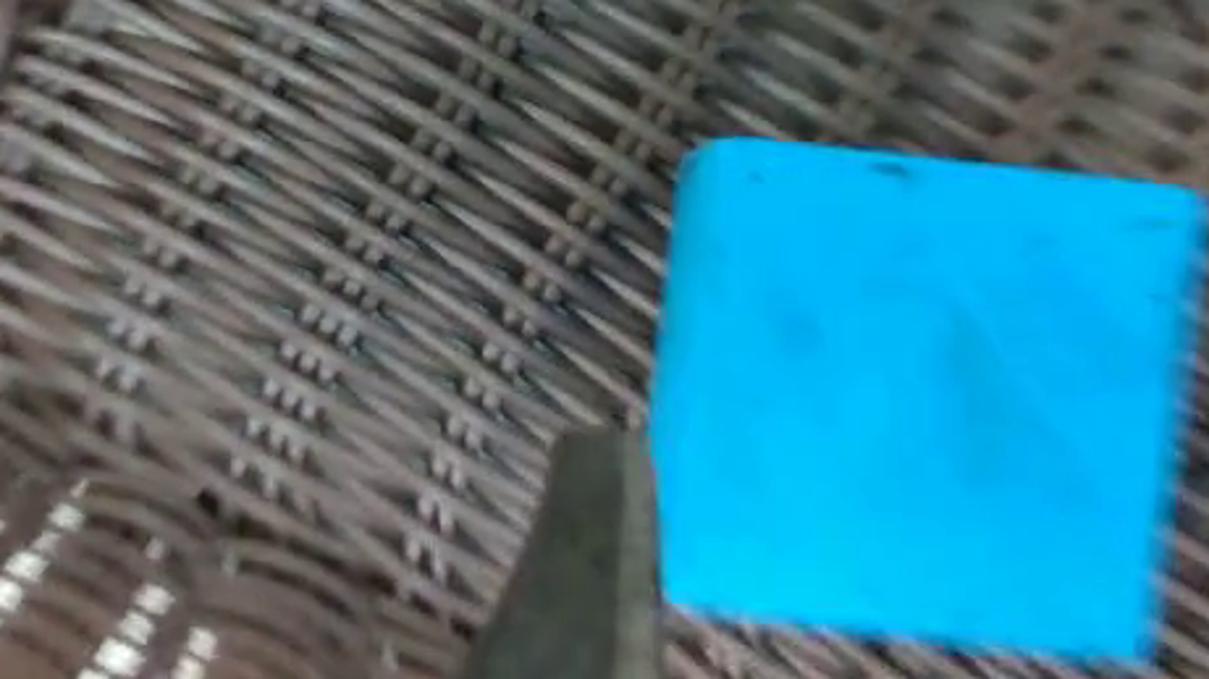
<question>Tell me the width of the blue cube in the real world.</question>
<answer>0.052 metres</answer>
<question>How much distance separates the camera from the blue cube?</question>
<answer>0.162 metres</answer>
